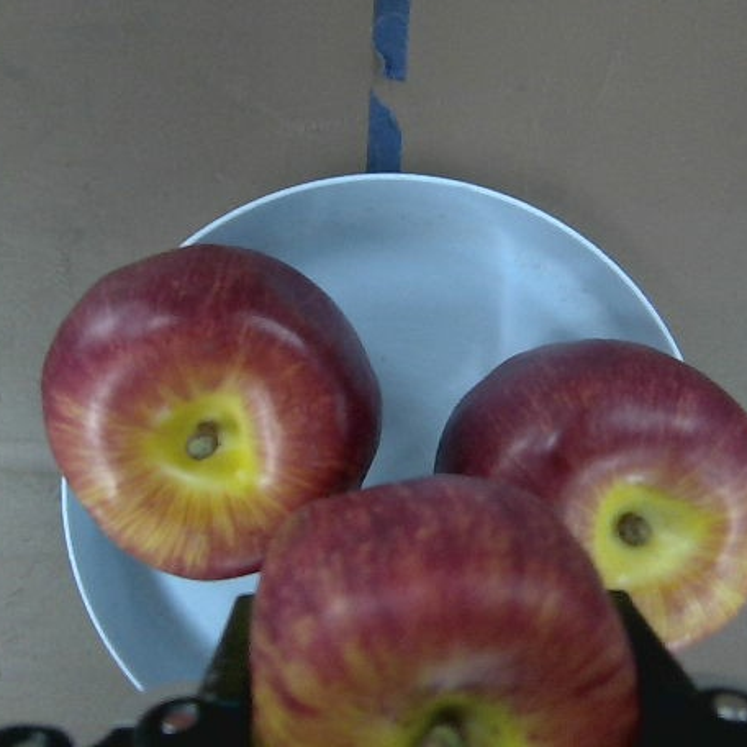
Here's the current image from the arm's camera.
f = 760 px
Operator: Which is nearer to the fingers' tips: the plate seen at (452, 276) or the apple seen at (212, 393)?
Robot: apple
